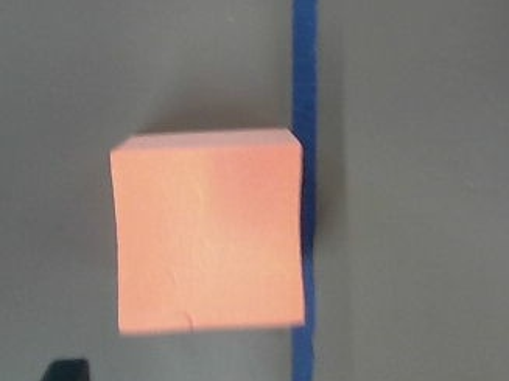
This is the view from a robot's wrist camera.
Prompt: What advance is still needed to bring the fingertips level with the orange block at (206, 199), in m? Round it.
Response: 0.07 metres

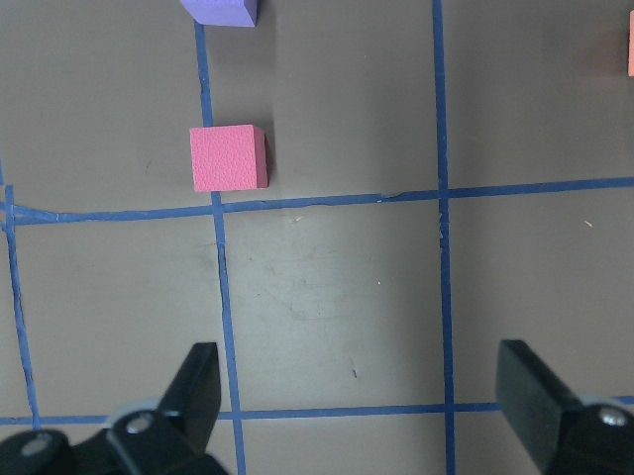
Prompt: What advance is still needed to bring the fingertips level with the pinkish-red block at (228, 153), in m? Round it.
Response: 0.29 metres

